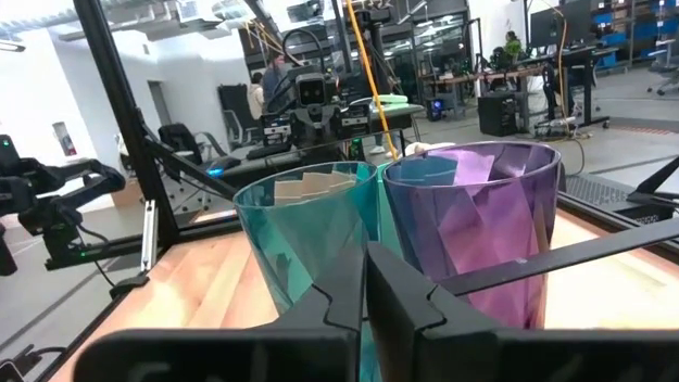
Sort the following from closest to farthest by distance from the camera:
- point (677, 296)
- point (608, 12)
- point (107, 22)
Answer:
point (677, 296), point (107, 22), point (608, 12)

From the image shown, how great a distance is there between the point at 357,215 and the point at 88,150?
5.71m

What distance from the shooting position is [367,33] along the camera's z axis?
1.41 meters

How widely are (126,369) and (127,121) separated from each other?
0.79 metres

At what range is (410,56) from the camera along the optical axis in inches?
223.99

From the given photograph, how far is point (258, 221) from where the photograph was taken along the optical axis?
7.06 inches

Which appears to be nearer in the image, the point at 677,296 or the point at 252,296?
the point at 677,296

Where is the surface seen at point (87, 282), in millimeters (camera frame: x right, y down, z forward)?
(-2146, 782, 2935)

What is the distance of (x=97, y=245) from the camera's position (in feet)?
2.65

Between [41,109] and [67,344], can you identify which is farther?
[41,109]

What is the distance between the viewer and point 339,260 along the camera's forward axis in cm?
8.9

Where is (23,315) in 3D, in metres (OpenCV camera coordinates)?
(-2.351, 0.925, 2.555)

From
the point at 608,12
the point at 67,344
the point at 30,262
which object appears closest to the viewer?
the point at 67,344

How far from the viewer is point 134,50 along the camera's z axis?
462.1 cm

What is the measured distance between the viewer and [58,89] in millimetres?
4405

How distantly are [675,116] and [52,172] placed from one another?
5.51 meters

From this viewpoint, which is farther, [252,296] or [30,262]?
[30,262]

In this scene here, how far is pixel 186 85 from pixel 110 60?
4874mm

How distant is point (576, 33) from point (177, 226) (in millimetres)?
4609

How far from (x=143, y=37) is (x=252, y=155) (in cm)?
454.9

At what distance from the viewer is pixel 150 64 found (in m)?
4.76

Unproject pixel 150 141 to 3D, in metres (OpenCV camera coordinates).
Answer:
(-0.388, -0.101, 0.716)

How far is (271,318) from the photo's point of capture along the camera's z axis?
43.2cm
